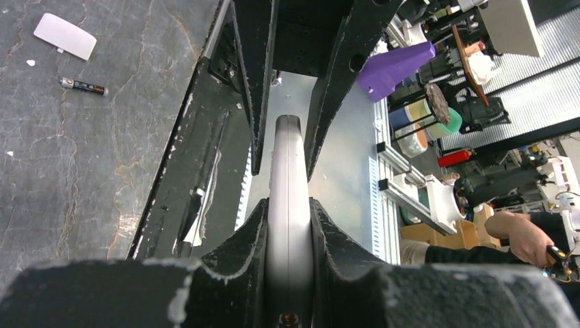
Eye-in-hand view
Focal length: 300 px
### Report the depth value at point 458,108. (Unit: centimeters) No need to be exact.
373 cm.

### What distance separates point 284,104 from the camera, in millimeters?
570 mm.

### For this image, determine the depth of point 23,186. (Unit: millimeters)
261 mm.

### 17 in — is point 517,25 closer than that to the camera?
No.

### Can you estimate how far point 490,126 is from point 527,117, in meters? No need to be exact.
0.45 m.

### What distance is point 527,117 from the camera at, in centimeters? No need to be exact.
371 cm.

